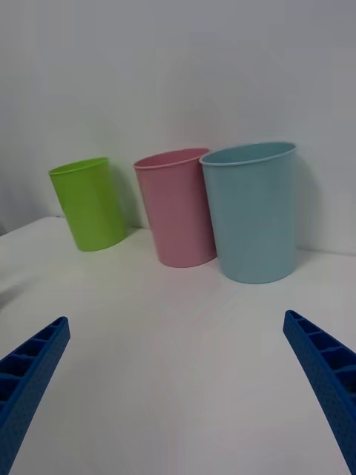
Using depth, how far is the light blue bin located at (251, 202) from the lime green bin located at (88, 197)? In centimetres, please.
Best guess: 42.3 centimetres.

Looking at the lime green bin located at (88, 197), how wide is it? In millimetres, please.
136 millimetres or so.

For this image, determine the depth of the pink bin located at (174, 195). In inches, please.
About 20.7 inches from the camera.

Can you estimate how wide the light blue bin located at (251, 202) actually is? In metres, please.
Somewhere near 0.135 metres.

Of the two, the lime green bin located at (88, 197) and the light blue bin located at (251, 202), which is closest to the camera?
The light blue bin is the nearer one.

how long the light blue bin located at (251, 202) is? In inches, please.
It comes to about 9.8 inches.

